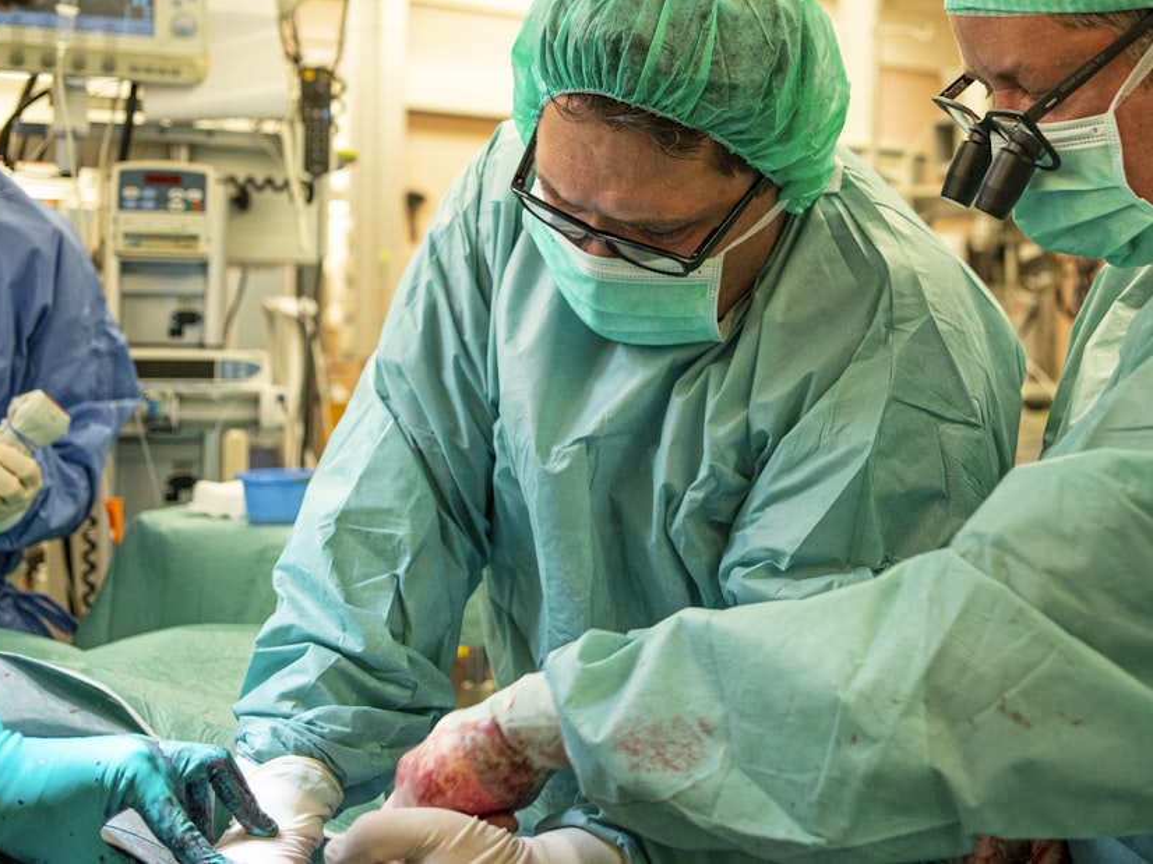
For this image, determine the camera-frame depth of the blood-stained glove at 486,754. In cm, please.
about 117.0 cm

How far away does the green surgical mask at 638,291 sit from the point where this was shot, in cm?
about 129.5 cm

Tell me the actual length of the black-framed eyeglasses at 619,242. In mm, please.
about 151 mm

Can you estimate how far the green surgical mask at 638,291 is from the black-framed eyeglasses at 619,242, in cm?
about 3.9 cm

